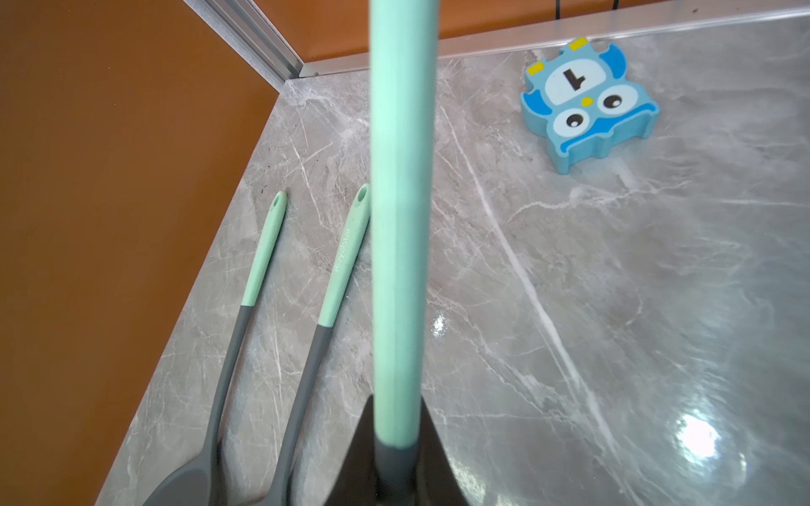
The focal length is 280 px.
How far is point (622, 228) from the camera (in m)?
0.15
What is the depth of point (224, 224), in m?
0.34
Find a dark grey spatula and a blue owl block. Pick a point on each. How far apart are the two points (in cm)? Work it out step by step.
Dark grey spatula: pixel (192, 485), depth: about 22.7 cm
Blue owl block: pixel (583, 108), depth: about 15.9 cm
Offset in the image plane: about 36.8 cm
Depth offset = 22.7 - 15.9 = 6.8 cm
Total distance = sqrt(offset in the image plane^2 + depth offset^2) = sqrt(36.8^2 + 6.8^2) = 37.4 cm
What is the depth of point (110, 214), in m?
0.30
